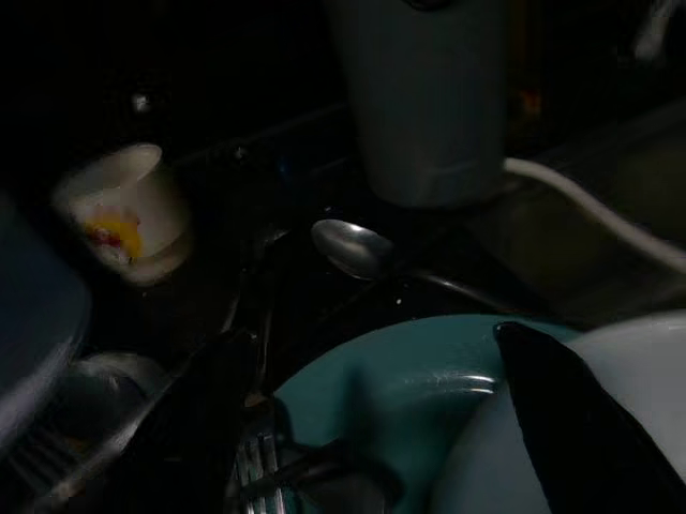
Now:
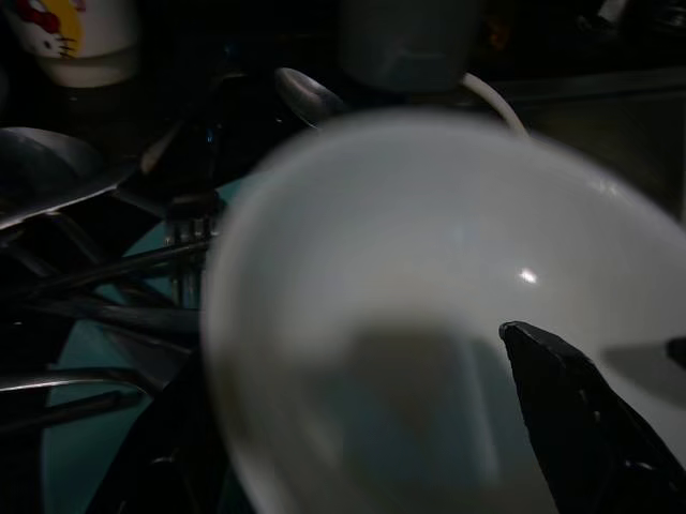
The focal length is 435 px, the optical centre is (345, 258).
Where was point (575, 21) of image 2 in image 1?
[613, 60]
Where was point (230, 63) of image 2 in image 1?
[273, 217]
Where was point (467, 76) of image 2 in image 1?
[508, 161]
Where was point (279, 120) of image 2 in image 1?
[329, 273]
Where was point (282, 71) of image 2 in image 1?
[318, 226]
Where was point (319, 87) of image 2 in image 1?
[360, 231]
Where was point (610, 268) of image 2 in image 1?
out of view
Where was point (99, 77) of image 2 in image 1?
[162, 269]
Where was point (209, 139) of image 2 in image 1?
[263, 316]
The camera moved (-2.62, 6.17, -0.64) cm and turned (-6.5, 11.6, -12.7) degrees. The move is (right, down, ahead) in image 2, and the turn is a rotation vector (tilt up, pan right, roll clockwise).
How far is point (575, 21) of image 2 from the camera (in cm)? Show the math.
Same point in image 1: (613, 60)
Lens distortion: small
Without the rotation = (613, 60) rotated by (6.5, -11.6, 12.7) degrees = (552, 75)
Parallax in y = 75 - 21 = 54 px
Pixels from centre = 75 - 258 = -183 px
Depth = (focal length × move down - pixels from centre × move ahead) / parallax = (435 × 6.17 - (-183) × (-0.64)) / 54 = (2683.95 - 117.12) / 54 = 2566.83 / 54 = 47.5 cm
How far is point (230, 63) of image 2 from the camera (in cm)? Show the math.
Same point in image 1: (273, 217)
Lens distortion: small
Without the rotation = (273, 217) rotated by (6.5, -11.6, 12.7) degrees = (194, 137)
Parallax in y = 137 - 63 = 74 px
Pixels from centre = 137 - 258 = -121 px
Depth = (focal length × move down - pixels from centre × move ahead) / parallax = (435 × 6.17 - (-121) × (-0.64)) / 74 = (2683.95 - 77.44) / 74 = 2606.51 / 74 = 35.2 cm
